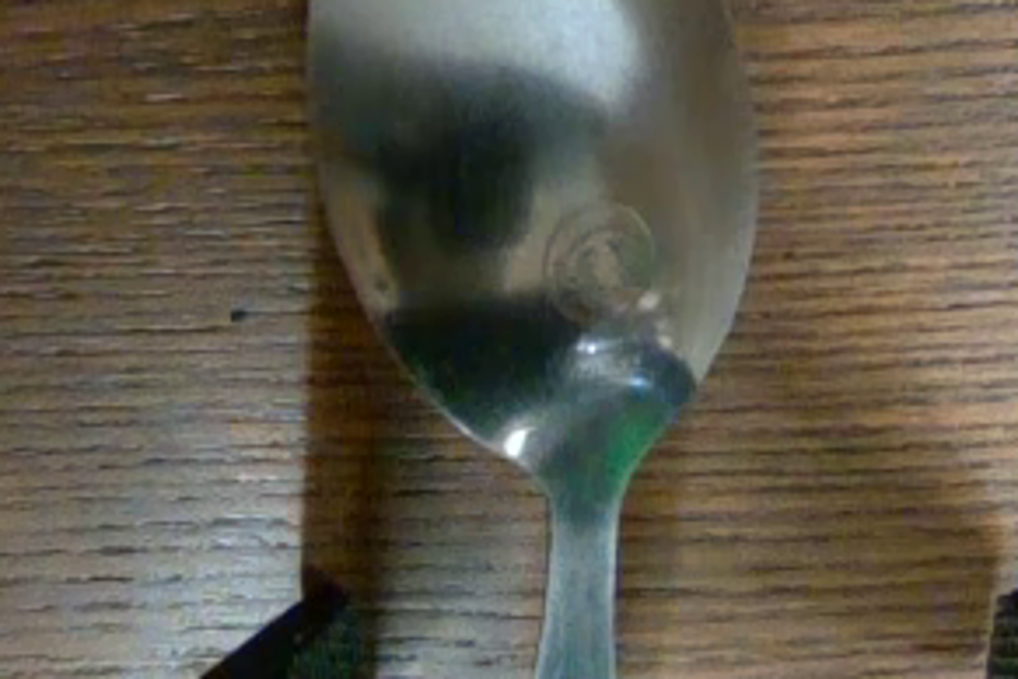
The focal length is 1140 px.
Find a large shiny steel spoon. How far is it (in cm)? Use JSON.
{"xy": [533, 127], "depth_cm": 6.6}
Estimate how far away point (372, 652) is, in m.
0.096
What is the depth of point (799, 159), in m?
0.078
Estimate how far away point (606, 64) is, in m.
0.066
